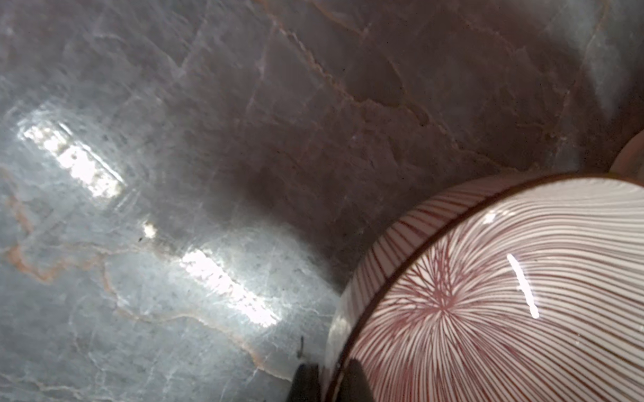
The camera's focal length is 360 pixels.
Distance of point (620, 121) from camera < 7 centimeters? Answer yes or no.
no
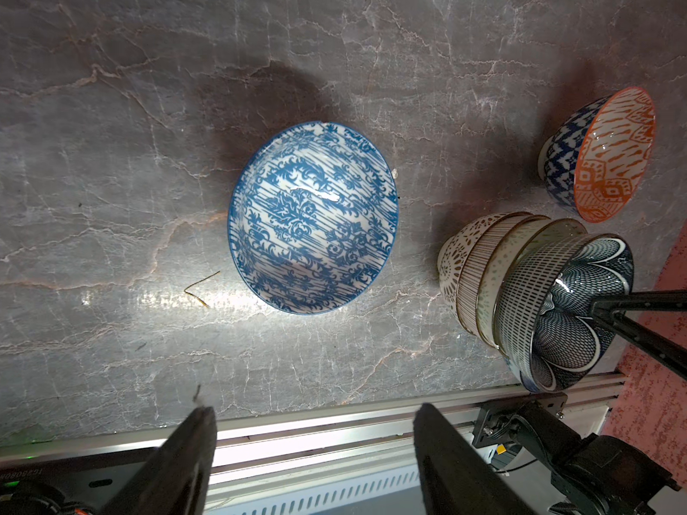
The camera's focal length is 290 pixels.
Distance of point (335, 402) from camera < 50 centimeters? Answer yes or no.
yes
